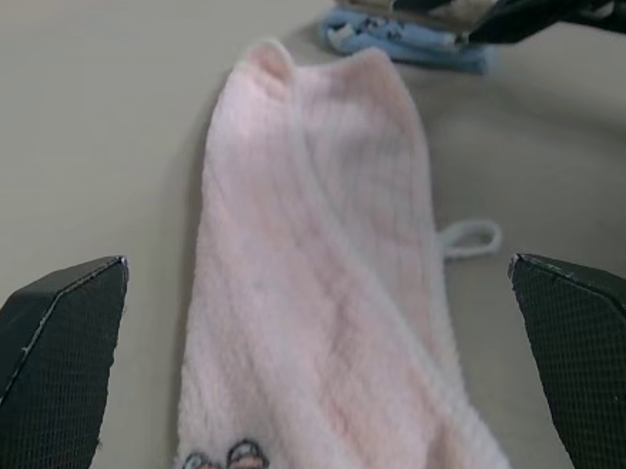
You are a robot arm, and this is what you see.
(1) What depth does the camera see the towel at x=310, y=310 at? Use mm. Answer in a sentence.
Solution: The towel at x=310, y=310 is at a depth of 246 millimeters.
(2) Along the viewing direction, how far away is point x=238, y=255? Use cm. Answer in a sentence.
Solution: The depth of point x=238, y=255 is 27.0 centimeters.
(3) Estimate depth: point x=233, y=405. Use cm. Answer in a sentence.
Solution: Seen from the camera, point x=233, y=405 lies at a depth of 20.6 centimeters.
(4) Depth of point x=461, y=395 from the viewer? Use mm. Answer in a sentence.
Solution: From the viewpoint of this photo, point x=461, y=395 is 226 millimeters away.
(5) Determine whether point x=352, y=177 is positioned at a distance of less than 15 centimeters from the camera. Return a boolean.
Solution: False
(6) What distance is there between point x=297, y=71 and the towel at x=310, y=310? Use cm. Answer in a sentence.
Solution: A straight line from point x=297, y=71 to the towel at x=310, y=310 would be 29.6 centimeters long.
